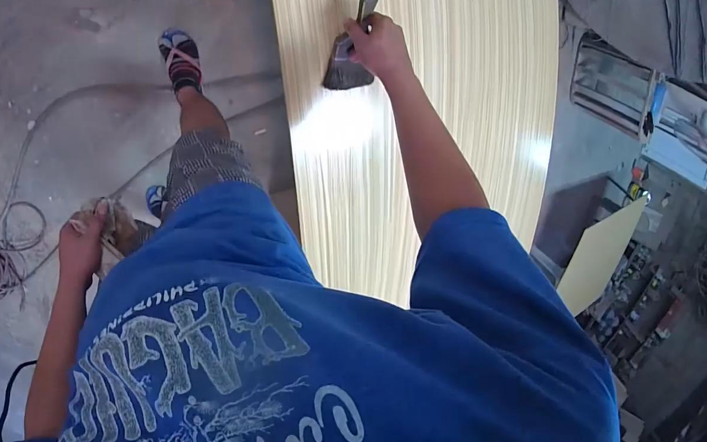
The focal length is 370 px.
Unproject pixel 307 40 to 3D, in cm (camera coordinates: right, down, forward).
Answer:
(-6.5, -29.5, 54.6)

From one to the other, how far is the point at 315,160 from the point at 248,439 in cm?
54.3

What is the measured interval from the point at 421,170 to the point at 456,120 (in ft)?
1.327

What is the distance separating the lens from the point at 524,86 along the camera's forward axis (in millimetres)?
850

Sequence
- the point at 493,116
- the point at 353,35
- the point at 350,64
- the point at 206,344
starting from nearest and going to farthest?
the point at 206,344 → the point at 353,35 → the point at 350,64 → the point at 493,116

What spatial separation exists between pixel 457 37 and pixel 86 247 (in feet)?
2.554

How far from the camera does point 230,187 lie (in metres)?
0.519

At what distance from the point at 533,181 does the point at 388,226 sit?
566 mm

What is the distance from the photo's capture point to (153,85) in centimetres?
98.1

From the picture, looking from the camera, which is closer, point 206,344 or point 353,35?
point 206,344

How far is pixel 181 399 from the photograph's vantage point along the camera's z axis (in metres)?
0.193

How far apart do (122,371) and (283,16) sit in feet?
1.749

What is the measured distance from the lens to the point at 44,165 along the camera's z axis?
94.2cm

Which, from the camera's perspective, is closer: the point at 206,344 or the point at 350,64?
the point at 206,344

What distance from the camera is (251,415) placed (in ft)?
0.631

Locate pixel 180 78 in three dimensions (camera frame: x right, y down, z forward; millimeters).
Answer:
(-524, -444, 976)

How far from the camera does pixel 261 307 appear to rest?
0.283 m

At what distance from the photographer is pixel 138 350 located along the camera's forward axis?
231mm

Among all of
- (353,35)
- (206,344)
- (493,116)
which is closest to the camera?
(206,344)

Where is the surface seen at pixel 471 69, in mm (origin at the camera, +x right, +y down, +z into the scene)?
(279, -317, 734)

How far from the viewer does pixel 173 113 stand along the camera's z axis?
3.465 feet

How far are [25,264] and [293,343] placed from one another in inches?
61.33
